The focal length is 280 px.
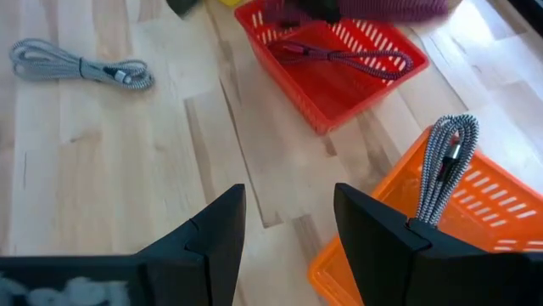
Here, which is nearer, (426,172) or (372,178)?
(426,172)

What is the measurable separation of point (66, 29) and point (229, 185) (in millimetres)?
295

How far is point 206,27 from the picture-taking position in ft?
1.088

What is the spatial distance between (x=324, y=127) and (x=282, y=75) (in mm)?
58

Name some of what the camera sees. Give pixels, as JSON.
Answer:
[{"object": "grey-and-white braided cable", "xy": [445, 166]}]

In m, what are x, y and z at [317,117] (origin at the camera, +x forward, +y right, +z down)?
(0.217, 0.037, -0.026)

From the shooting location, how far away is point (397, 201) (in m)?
0.243

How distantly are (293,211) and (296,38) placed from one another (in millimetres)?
194

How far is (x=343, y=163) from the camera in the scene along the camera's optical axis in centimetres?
26.0

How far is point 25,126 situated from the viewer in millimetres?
288

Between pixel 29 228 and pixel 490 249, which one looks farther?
pixel 29 228

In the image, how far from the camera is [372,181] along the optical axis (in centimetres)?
25.3

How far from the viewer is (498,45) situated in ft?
0.999

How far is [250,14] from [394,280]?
10.45 inches

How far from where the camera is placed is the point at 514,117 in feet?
0.888

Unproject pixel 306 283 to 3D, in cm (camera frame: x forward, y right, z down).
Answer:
(22.3, 3.0, 10.7)

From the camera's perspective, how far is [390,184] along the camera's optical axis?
20.8 cm

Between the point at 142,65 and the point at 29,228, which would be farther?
the point at 142,65
